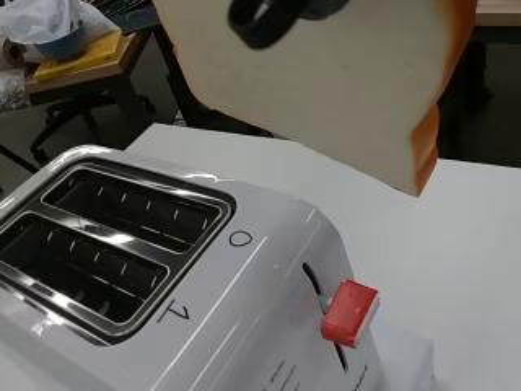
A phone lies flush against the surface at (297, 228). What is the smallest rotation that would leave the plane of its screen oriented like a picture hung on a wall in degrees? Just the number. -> 63
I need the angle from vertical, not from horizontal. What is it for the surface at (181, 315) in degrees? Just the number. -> 88
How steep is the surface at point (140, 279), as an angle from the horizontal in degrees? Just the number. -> 80
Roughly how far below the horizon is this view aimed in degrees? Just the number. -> 40
